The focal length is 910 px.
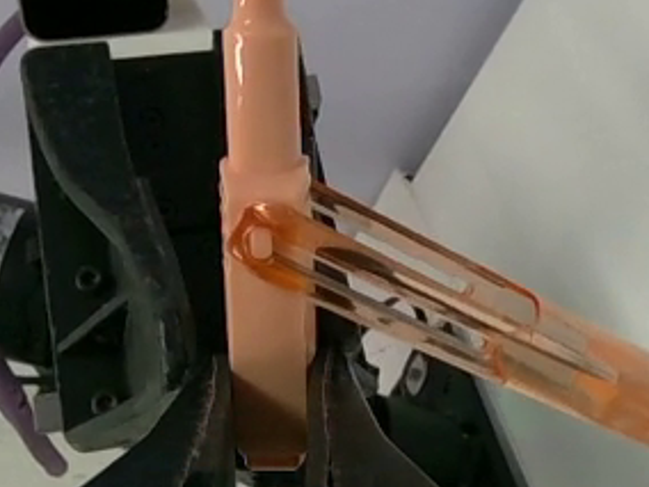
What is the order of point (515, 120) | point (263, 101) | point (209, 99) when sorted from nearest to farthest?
point (263, 101) → point (209, 99) → point (515, 120)

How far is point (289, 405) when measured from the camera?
117 millimetres

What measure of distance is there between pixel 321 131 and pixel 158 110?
0.48 meters

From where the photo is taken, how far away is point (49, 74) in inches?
8.54

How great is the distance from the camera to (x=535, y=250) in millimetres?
513

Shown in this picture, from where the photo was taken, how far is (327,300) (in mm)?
138

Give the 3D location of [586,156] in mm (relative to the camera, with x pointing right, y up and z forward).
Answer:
(144, 48, 500)

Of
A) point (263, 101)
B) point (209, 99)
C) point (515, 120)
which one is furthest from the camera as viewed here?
point (515, 120)

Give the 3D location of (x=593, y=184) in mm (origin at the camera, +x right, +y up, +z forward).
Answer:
(143, 32, 484)

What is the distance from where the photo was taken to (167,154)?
0.23m

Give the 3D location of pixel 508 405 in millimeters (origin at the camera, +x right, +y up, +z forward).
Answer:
(99, -87, 487)

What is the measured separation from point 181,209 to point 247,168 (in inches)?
3.91

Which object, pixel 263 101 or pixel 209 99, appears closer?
pixel 263 101

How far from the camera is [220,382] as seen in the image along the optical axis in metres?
0.13

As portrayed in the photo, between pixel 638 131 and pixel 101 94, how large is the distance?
1.086 ft

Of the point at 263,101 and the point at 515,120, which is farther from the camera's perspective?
the point at 515,120

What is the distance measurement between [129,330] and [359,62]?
51.0 centimetres

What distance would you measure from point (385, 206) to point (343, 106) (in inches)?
3.34

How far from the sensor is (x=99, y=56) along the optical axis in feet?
0.73

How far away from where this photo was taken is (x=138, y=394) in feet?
0.63

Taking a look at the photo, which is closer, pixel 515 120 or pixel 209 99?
pixel 209 99

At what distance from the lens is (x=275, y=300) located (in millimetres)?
135

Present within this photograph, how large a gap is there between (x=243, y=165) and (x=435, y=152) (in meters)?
0.56
